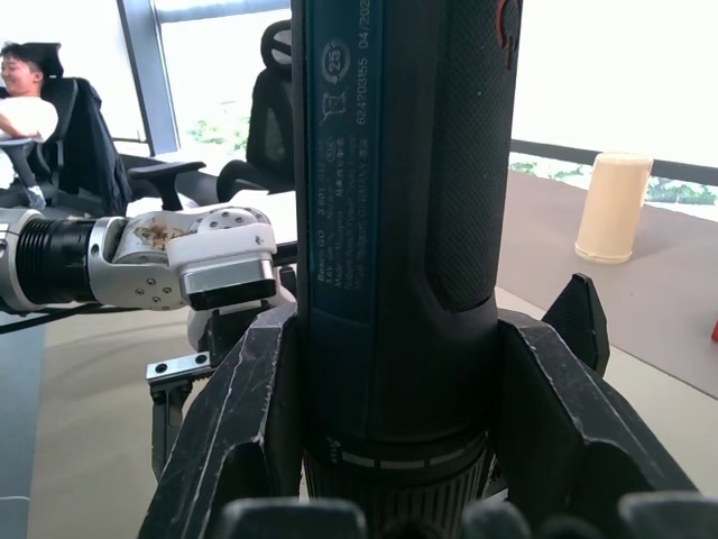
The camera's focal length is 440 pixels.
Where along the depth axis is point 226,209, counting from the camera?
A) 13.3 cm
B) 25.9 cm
B)
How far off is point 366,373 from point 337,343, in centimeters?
0.7 cm
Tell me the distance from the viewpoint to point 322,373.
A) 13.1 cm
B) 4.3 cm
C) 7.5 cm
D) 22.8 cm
C)
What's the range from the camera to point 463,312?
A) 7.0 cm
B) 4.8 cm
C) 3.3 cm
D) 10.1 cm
A)
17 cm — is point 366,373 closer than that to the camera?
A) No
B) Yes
B)
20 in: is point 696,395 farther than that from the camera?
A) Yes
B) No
B)
